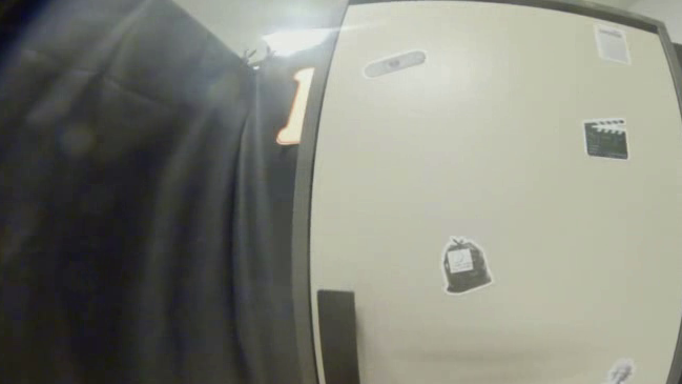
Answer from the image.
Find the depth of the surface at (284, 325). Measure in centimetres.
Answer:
about 84.7 cm
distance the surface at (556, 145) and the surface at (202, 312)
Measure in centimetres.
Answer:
about 91.9 cm
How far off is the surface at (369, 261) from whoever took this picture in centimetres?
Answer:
about 25.4 cm
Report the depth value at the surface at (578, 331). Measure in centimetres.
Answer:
about 19.5 cm
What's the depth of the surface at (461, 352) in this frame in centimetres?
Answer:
about 22.1 cm
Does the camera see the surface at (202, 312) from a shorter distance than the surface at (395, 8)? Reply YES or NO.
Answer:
NO
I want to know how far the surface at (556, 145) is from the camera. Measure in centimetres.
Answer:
about 22.5 cm
